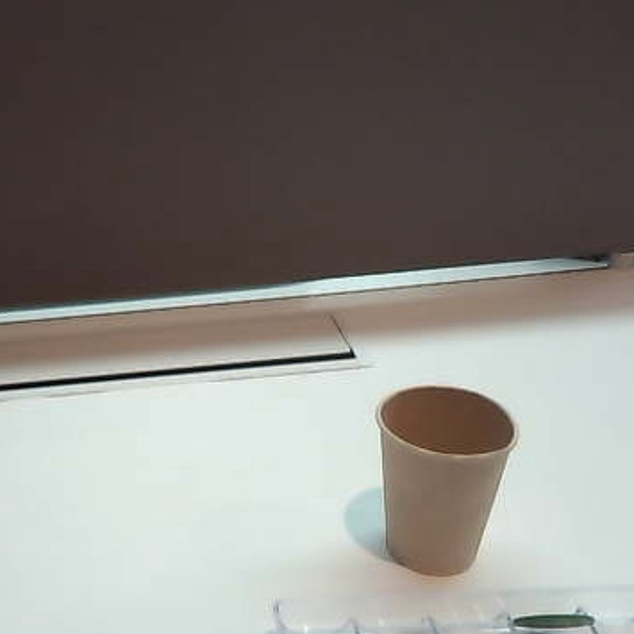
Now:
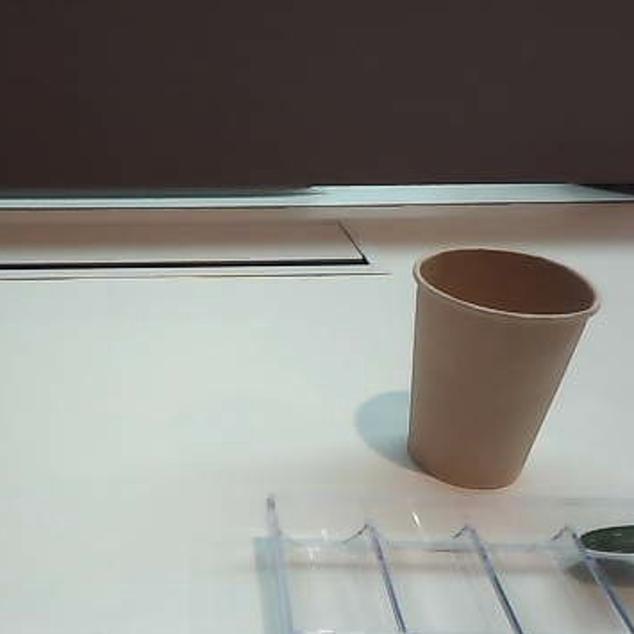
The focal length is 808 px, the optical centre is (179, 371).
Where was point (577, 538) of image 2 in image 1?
[511, 620]
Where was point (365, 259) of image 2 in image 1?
[352, 353]
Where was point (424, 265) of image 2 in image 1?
[384, 408]
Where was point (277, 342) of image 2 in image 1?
[279, 444]
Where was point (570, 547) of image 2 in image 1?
[506, 627]
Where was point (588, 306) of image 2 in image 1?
[507, 444]
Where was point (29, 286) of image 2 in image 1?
[71, 402]
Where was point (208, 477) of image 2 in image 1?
[227, 580]
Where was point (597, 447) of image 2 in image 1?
[537, 532]
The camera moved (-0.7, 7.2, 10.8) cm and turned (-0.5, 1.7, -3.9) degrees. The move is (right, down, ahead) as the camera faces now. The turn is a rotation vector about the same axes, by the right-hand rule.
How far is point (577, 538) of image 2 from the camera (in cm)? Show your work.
Same point in image 1: (511, 620)
Lens distortion: small
Without the rotation = (511, 620) rotated by (0.5, -1.7, 3.9) degrees = (465, 630)
Shift in x = 465 - 577 = -112 px
Pixels from centre = 465 - 179 = 286 px
Depth = (focal length · move right - pixels from centre · move ahead) / shift = (808 · (-0.7) - 286 · 10.8) / (-112) = (-565.6 - 3088.8) / (-112) = -3654.4 / (-112) = 32.6 cm
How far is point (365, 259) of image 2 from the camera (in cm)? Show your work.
Same point in image 1: (352, 353)
Lens distortion: small
Without the rotation = (352, 353) rotated by (0.5, -1.7, 3.9) degrees = (328, 357)
Shift in y = 357 - 259 = 98 px
Pixels from centre = 357 - 371 = -14 px
Depth = (focal length · move down - pixels from centre · move ahead) / shift = (808 · 7.2 - (-14) · 10.8) / 98 = (5817.6 - (-151.2)) / 98 = 5968.8 / 98 = 60.9 cm
